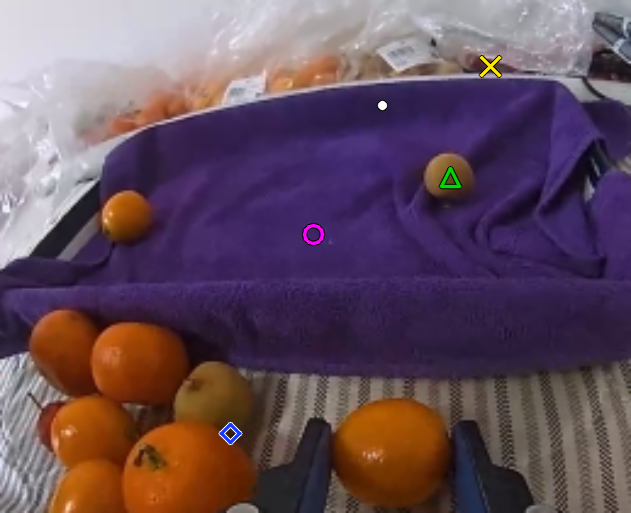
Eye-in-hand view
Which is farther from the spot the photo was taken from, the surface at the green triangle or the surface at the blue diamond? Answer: surface at the green triangle
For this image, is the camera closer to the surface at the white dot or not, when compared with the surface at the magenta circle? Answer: No
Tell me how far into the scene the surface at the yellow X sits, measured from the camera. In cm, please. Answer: 31
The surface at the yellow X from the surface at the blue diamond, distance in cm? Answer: 32
